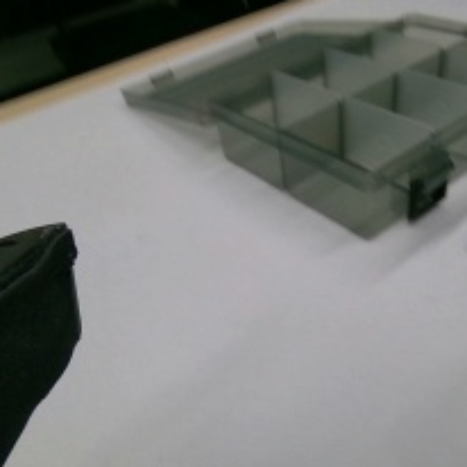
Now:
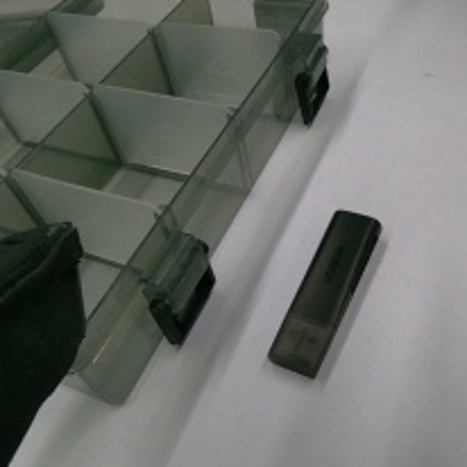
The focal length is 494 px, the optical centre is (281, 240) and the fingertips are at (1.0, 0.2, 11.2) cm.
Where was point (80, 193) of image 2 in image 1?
[383, 116]
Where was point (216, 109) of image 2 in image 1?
out of view
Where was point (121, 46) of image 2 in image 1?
[418, 54]
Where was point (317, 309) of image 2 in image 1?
out of view
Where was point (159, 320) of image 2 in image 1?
[412, 193]
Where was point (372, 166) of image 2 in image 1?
out of view
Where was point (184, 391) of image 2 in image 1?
[409, 246]
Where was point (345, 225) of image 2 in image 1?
out of view
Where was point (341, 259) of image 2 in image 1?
out of view
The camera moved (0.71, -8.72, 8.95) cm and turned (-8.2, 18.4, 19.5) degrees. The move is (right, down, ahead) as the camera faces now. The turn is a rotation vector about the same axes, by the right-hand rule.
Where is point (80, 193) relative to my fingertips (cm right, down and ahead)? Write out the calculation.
Match in image 1: (383, 116)
Lens distortion: small
Corrected for the turn = (383, 116) rotated by (8.2, -18.4, -19.5) degrees = (164, 37)
Parallax in y = 37 - 193 = -156 px
Pixels from centre = 37 - 240 = -203 px
Depth = (focal length * move down - pixels from centre * move ahead) / parallax = (494 * (-8.72) - (-203) * 8.95) / (-156) = (-4307.68 - (-1816.85)) / (-156) = -2490.83 / (-156) = 16.0 cm
Right of the camera = (x - centre x) * depth / focal length = (80 - 281) * 16.0 / 494 = -6.5 cm
Down from the camera = (y - centre y) * depth / focal length = (193 - 240) * 16.0 / 494 = -1.5 cm
Offset = (right, down, depth) - fingertips = (-6.5, -1.5, 16.0) - (1.0, 0.2, 11.2) = (-7.5, -1.7, 4.8) cm
Would the fingertips close on that exact spot? no
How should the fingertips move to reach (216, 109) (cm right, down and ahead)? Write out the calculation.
Match in image 1: out of view, so can't triangulate
Estimated depth: about 17.5 cm
Right of the camera = (x - centre x) * depth / focal length = (216 - 281) * 17.5 / 494 = -2.3 cm
Down from the camera = (y - centre y) * depth / focal length = (109 - 240) * 17.5 / 494 = -4.6 cm
Offset = (right, down, depth) - fingertips = (-2.3, -4.6, 17.5) - (1.0, 0.2, 11.2) = (-3.3, -4.8, 6.3) cm
Would the fingertips close on that exact spot? no
